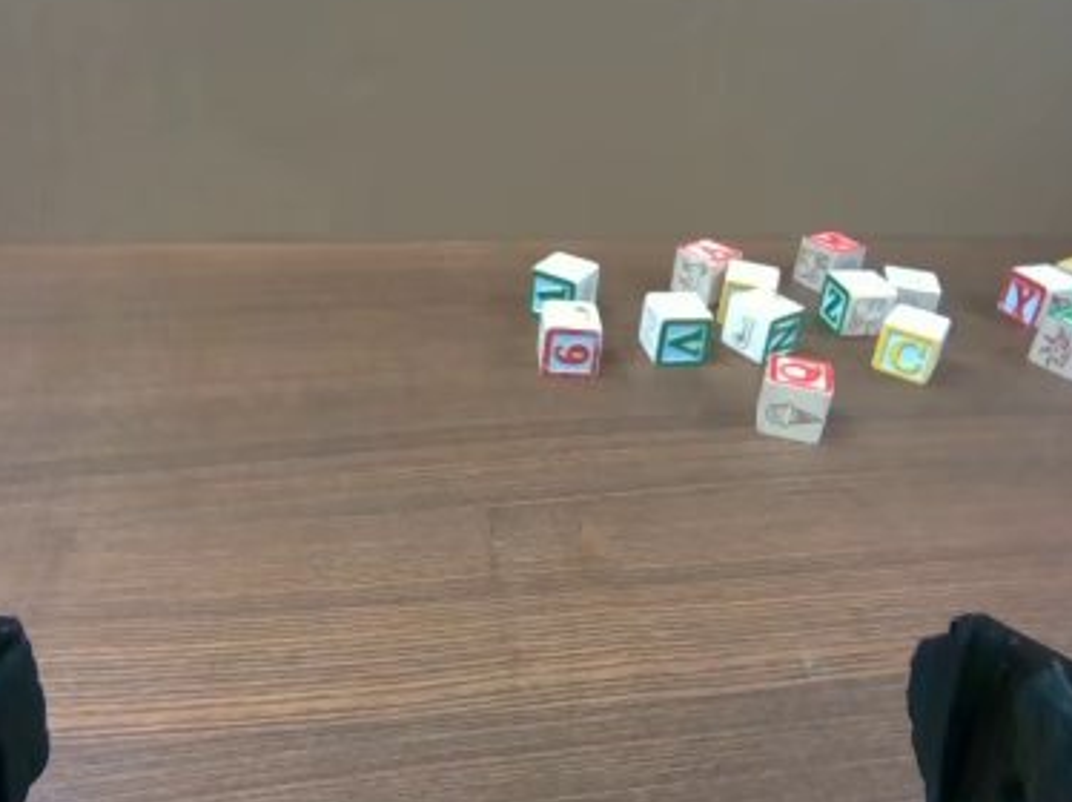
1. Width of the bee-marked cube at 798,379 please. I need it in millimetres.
33
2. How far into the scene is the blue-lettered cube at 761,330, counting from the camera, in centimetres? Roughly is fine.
51
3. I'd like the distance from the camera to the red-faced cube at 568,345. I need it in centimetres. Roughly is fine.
48
